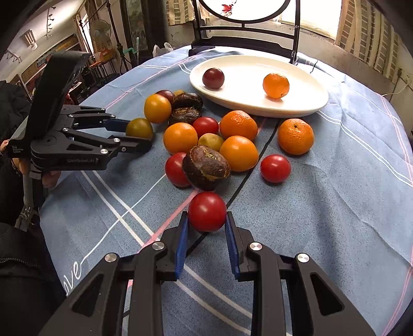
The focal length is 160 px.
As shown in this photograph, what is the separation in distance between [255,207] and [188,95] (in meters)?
0.167

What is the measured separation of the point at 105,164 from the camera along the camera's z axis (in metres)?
0.123

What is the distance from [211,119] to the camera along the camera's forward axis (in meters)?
0.179

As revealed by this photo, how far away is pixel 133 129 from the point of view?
17.3 centimetres

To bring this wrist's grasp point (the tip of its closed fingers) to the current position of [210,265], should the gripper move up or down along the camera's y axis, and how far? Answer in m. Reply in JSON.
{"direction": "down", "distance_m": 0.033}

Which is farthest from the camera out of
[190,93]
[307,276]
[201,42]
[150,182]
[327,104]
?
[201,42]

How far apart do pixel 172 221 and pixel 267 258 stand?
92 millimetres

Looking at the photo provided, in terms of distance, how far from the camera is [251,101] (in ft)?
0.727

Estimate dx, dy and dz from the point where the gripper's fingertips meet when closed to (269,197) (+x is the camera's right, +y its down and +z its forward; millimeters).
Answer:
(58, -16, 12)

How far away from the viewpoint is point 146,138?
0.574 feet

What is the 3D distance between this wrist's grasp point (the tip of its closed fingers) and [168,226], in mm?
37

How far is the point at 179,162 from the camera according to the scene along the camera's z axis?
0.469 feet

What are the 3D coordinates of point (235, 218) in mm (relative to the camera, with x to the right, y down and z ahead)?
(24, 37, 134)

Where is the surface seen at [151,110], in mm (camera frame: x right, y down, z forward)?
(-71, -83, 181)

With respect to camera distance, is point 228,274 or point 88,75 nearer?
point 228,274

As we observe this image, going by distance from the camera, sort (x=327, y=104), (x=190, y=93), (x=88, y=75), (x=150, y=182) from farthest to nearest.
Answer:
(x=88, y=75) > (x=327, y=104) > (x=190, y=93) > (x=150, y=182)

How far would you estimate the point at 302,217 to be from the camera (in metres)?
0.126

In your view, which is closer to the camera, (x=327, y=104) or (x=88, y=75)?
(x=327, y=104)

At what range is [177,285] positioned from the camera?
0.099 m

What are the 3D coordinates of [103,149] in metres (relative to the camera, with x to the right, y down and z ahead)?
(-0.095, -0.024, 0.120)

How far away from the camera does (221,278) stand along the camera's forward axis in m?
0.103

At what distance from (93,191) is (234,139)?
0.176 metres

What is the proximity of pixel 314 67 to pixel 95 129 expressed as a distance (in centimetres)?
64.2

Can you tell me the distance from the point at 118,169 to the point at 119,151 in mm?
36

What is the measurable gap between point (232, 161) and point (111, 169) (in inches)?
5.88

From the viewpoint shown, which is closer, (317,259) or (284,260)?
(284,260)

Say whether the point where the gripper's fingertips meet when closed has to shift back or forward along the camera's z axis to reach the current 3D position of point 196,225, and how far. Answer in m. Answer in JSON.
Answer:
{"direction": "back", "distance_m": 0.019}
